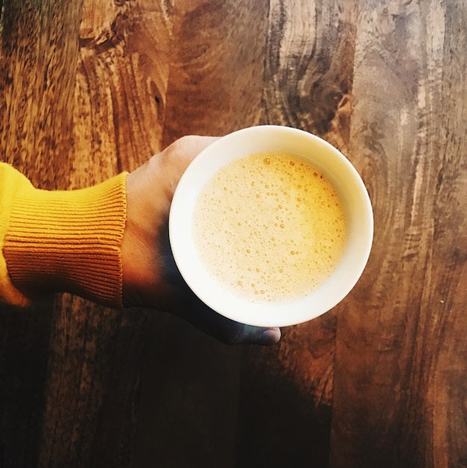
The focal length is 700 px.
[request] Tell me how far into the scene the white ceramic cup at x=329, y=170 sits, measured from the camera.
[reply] Roughly 32.8 cm
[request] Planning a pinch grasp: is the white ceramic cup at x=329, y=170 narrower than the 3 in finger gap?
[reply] No
